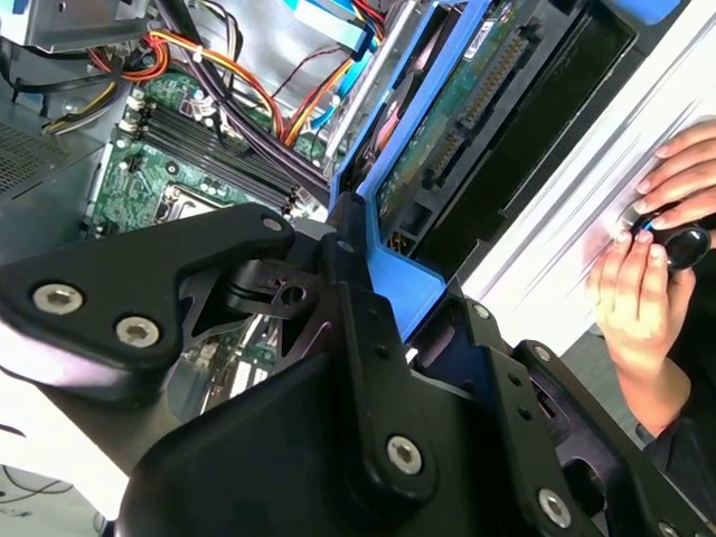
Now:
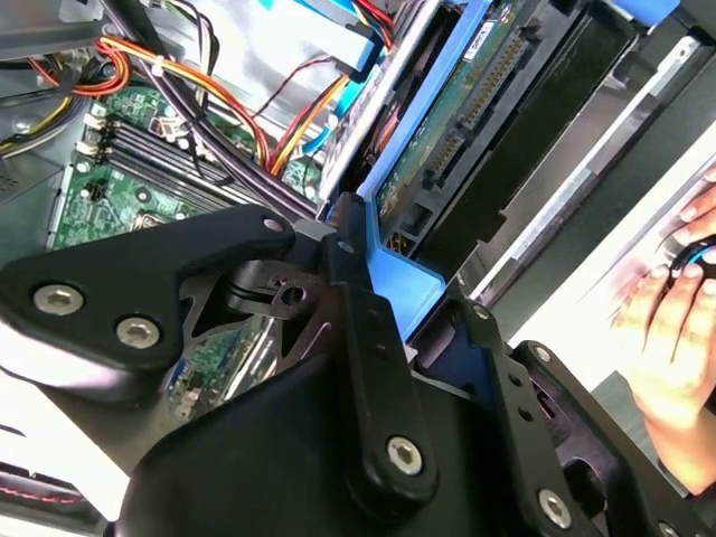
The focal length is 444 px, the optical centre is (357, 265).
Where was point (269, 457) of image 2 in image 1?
on the gripper
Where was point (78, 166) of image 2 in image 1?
[118, 142]
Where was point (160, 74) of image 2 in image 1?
[199, 60]
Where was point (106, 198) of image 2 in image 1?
[140, 171]
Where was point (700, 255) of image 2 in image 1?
[651, 223]
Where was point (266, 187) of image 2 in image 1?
[282, 156]
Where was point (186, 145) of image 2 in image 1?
[211, 124]
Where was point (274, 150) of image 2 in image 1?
[287, 125]
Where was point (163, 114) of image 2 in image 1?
[193, 97]
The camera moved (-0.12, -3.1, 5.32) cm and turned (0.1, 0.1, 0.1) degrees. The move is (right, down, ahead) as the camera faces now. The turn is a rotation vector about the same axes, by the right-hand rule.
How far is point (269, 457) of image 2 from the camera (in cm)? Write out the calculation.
Match in image 1: it moves with the camera, so can't triangulate
Depth by eye ≈ 6.2 cm
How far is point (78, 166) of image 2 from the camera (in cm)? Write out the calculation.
Match in image 1: (118, 142)
Lens distortion: small
Corrected for the turn = (118, 142) rotated by (-0.1, -0.1, -0.1) degrees = (117, 143)
Shift in x = 117 − 78 = 39 px
Pixels from centre = 117 − 357 = -240 px
Depth = (focal length × move right − pixels from centre × move ahead) / shift = (444 × (-0.12) − (-240) × 5.32) / 39 = (-53.28 − (-1276.8)) / 39 = 1223.52 / 39 = 31.4 cm
